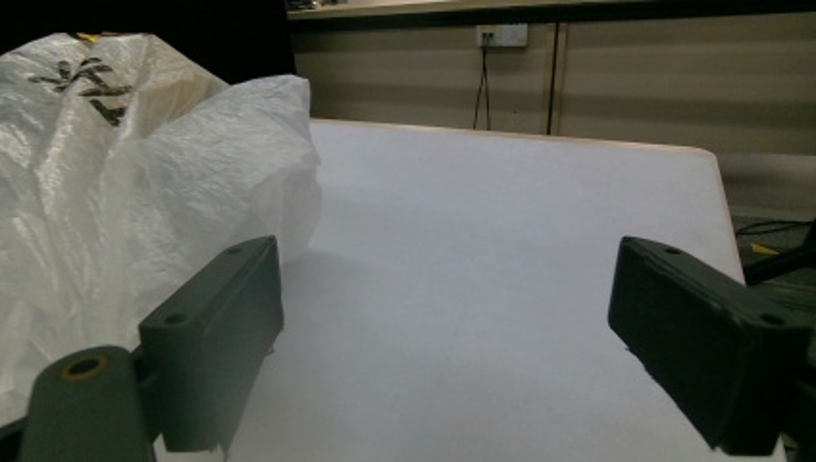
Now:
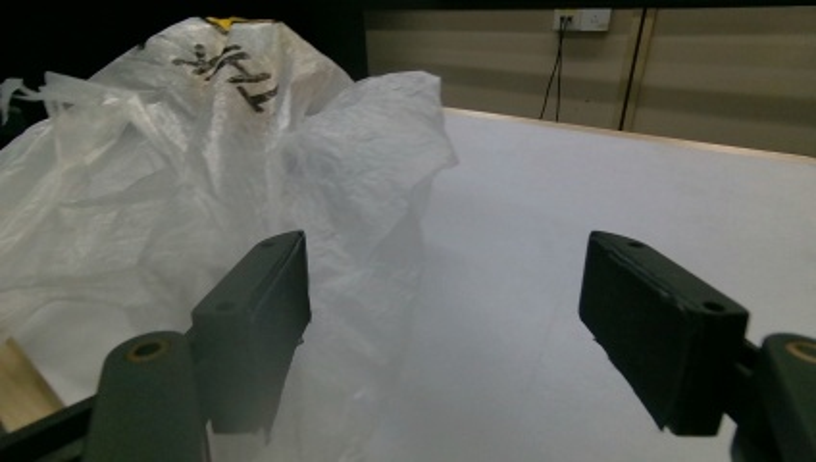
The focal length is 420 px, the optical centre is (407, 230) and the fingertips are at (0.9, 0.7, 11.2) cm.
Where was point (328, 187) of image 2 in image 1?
[168, 196]
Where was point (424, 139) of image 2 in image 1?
[275, 139]
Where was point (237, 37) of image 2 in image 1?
[99, 50]
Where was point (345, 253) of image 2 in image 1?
[188, 265]
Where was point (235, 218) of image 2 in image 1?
[70, 238]
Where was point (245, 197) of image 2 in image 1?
[87, 215]
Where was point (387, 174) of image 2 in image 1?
[229, 176]
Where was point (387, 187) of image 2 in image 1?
[228, 190]
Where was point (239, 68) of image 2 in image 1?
[96, 81]
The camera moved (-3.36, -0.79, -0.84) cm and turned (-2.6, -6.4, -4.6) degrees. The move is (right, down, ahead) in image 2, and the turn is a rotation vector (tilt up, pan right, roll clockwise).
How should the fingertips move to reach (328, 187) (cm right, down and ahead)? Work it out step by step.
Match in image 1: (168, 196)
Lens distortion: small
Without the rotation = (168, 196) rotated by (2.6, 6.4, 4.6) degrees = (229, 163)
Shift in x = 229 - 328 = -99 px
Pixels from centre = 229 - 407 = -178 px
Depth = (focal length × move right - pixels from centre × move ahead) / shift = (420 × (-3.36) - (-178) × (-0.84)) / (-99) = (-1411.2 - 149.52) / (-99) = -1560.72 / (-99) = 15.8 cm
Right of the camera = (x - centre x) × depth / focal length = (328 - 407) × 15.8 / 420 = -3.0 cm
Down from the camera = (y - centre y) × depth / focal length = (187 - 230) × 15.8 / 420 = -1.6 cm
Offset = (right, down, depth) - fingertips = (-3.0, -1.6, 15.8) - (0.9, 0.7, 11.2) = (-3.9, -2.3, 4.6) cm
Between the fingers? no
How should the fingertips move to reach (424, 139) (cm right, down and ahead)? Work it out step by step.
Match in image 1: (275, 139)
Lens distortion: small
Without the rotation = (275, 139) rotated by (2.6, 6.4, 4.6) degrees = (332, 113)
Shift in x = 332 - 424 = -92 px
Pixels from centre = 332 - 407 = -75 px
Depth = (focal length × move right - pixels from centre × move ahead) / shift = (420 × (-3.36) - (-75) × (-0.84)) / (-92) = (-1411.2 - 63) / (-92) = -1474.2 / (-92) = 16.0 cm
Right of the camera = (x - centre x) × depth / focal length = (424 - 407) × 16.0 / 420 = 0.6 cm
Down from the camera = (y - centre y) × depth / focal length = (139 - 230) × 16.0 / 420 = -3.5 cm
Offset = (right, down, depth) - fingertips = (0.6, -3.5, 16.0) - (0.9, 0.7, 11.2) = (-0.3, -4.2, 4.8) cm
Between the fingers? no
